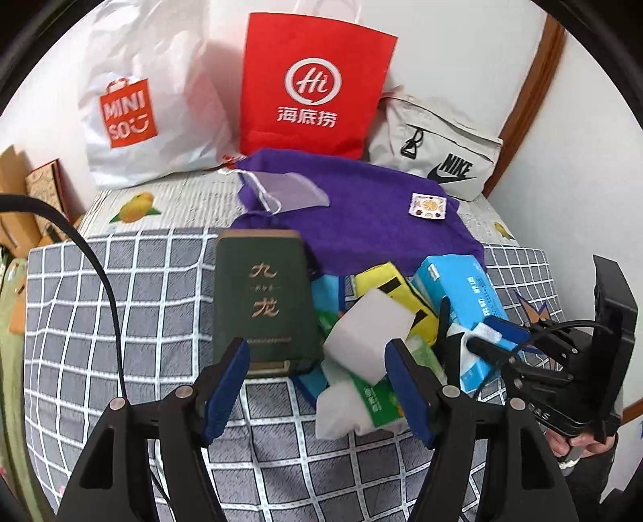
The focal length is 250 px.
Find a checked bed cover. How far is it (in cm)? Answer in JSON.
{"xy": [125, 320], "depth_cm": 19.3}
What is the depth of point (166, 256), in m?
0.24
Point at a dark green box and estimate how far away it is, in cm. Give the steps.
Pixel: (263, 297)
Edge pixels: (213, 303), (313, 304)
Size in the image = sqrt((313 - 213)^2 + (304 - 303)^2) = 100 px
Actual size ≈ 7.5 cm
Depth = focal length * actual size / size in the image = 250 * 7.5 / 100 = 18.8 cm
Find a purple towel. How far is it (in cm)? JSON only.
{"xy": [362, 213], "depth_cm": 35.2}
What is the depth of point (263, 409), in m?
0.18
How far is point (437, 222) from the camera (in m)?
0.39
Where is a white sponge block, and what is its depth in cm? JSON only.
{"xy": [368, 333], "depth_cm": 16.7}
